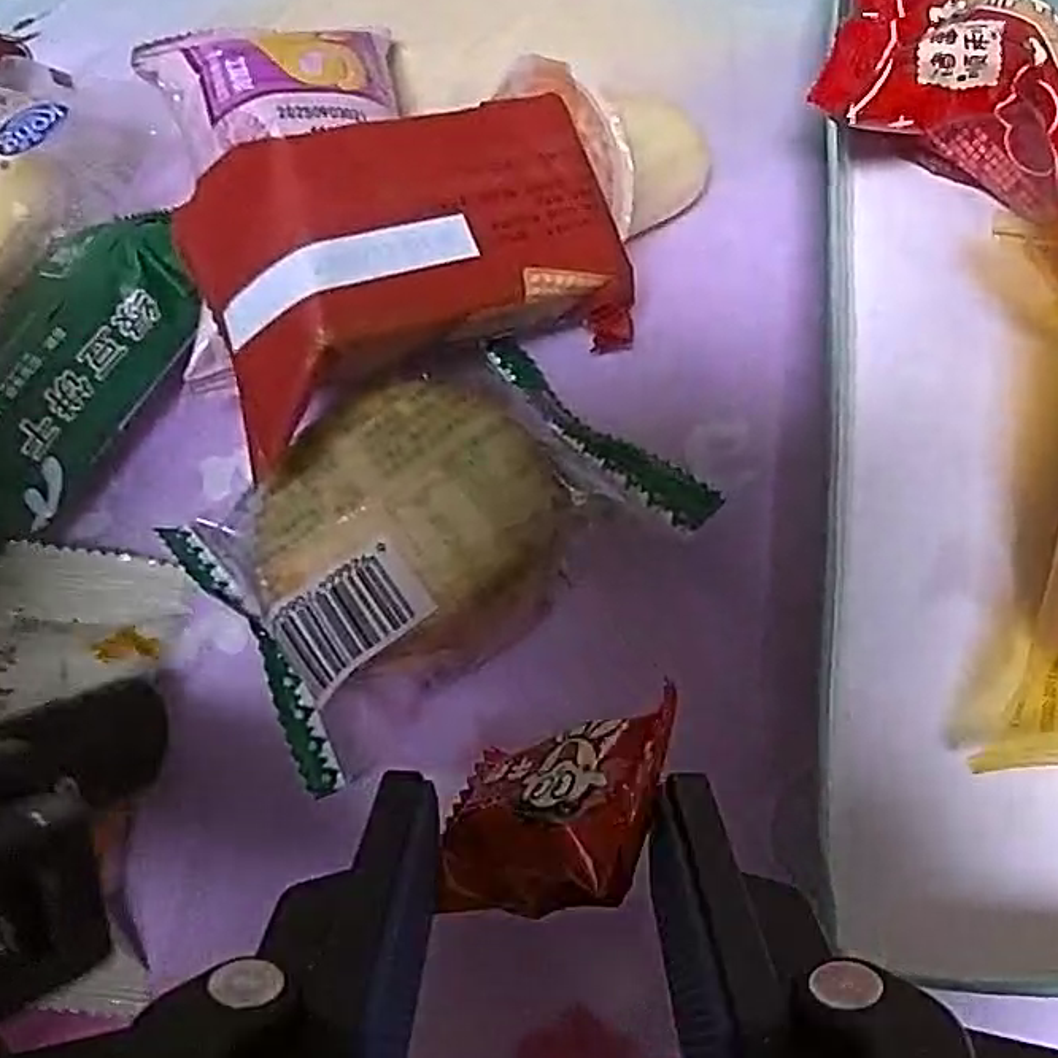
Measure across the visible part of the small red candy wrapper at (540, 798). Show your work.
Physical size: about 2.4 cm
Edge pixels: (457, 794), (652, 805)
Apparent size = sqrt((652 - 457)^2 + (805 - 794)^2) = 195 px
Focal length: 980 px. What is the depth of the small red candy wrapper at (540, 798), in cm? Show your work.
Distance from the camera = focal length * physical size / apparent size = 980 * 2.4 / 195 = 12.1 cm
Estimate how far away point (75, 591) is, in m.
0.173
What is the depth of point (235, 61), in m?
0.187
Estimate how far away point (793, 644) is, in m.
0.161
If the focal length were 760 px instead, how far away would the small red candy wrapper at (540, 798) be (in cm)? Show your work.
Distance from the camera = focal length * physical size / apparent size = 760 * 2.4 / 195 = 9.4 cm
